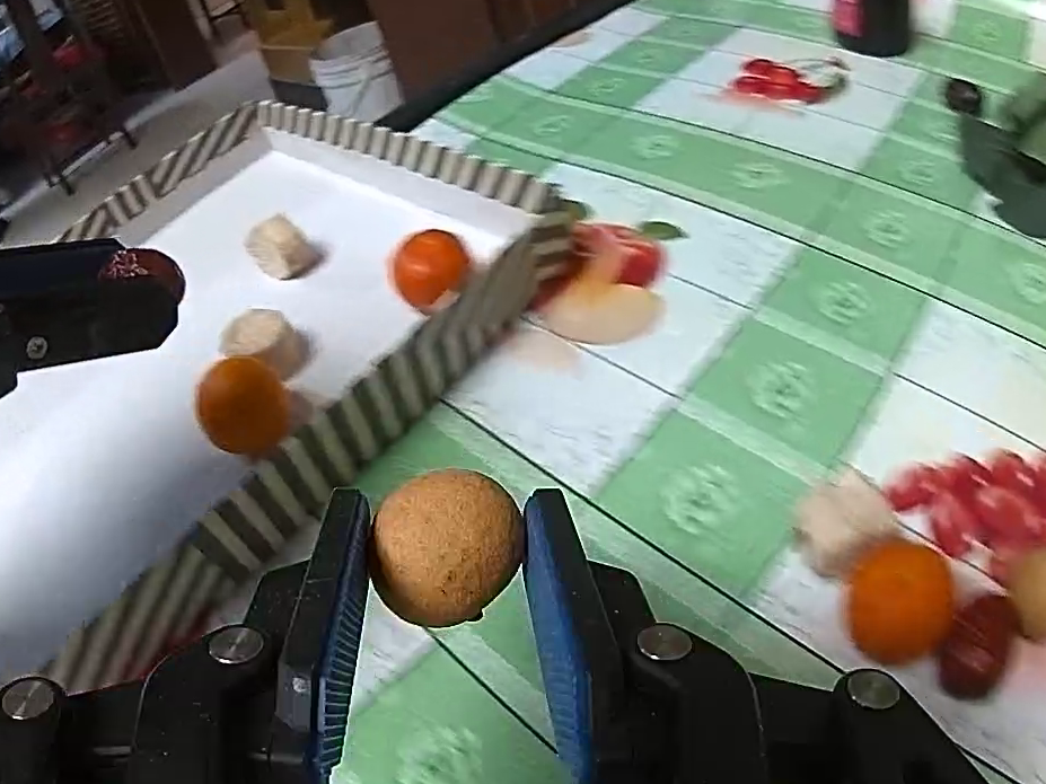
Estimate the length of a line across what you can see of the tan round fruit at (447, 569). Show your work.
Physical size: about 2.6 cm
Edge pixels: (447, 469), (447, 625)
Size in pixels = 625 - 469 = 156 px
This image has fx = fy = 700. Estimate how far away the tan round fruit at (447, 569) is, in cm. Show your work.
Distance from the camera = focal length * physical size / size in pixels = 700 * 2.6 / 156 = 11.7 cm
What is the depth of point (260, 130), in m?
0.394
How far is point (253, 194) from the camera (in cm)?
37.4
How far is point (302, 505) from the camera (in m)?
0.214
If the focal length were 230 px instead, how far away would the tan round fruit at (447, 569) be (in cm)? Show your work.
Distance from the camera = focal length * physical size / size in pixels = 230 * 2.6 / 156 = 3.8 cm
